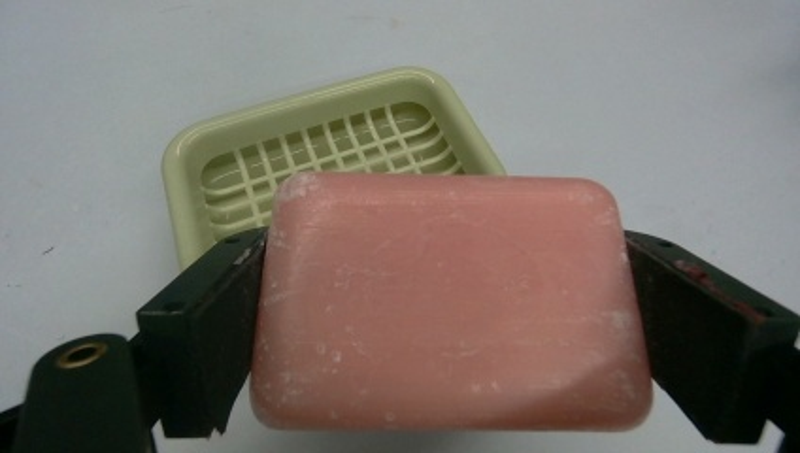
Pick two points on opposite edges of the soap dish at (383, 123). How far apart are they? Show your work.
Real size ~ 12.0 cm
Opposite edges: (168, 201), (467, 114)
Apparent size = sqrt((467 - 168)**2 + (201 - 114)**2) = 311 px
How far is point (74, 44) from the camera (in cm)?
22.6
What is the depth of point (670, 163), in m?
0.205
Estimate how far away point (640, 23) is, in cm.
25.6
